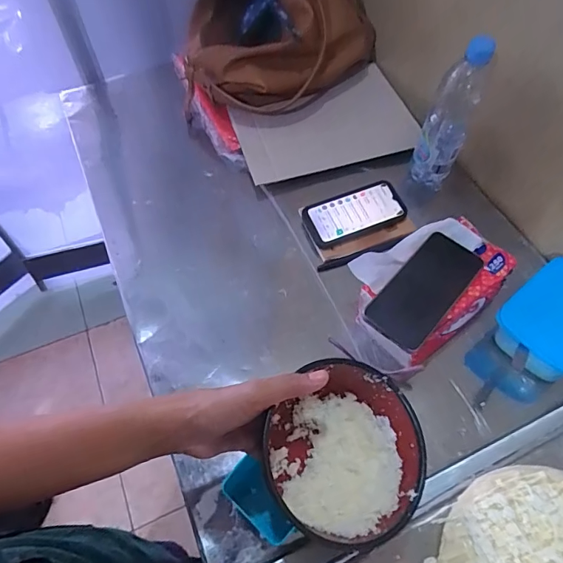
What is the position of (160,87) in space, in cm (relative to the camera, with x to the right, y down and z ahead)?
(-24.0, -38.5, 88.5)

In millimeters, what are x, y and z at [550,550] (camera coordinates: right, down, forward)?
(240, 240, 398)

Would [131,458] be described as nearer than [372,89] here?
Yes

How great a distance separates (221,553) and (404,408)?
0.859 ft

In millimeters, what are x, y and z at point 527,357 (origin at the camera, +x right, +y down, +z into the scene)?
(292, 90, 531)

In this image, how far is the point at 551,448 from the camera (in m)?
0.471

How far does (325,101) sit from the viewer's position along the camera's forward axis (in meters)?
0.840

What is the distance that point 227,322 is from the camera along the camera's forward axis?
63.6cm

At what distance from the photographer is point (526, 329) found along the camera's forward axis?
55.1 cm

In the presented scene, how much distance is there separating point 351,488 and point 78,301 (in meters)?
1.373

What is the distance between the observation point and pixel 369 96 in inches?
32.50

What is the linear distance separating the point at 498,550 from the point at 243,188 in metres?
0.605

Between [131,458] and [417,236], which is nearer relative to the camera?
[131,458]

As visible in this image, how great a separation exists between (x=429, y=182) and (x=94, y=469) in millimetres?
657

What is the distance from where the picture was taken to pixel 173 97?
886 mm

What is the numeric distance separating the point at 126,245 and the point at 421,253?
1.444ft

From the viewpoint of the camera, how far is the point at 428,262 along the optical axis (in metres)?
0.579

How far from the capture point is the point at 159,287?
646 millimetres

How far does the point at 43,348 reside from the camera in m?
1.431

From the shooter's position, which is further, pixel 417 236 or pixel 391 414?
pixel 417 236

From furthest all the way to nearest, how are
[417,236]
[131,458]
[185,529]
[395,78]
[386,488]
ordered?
[185,529] → [395,78] → [417,236] → [386,488] → [131,458]

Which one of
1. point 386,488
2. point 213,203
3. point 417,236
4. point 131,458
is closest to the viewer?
point 131,458

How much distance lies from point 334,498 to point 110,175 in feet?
2.108
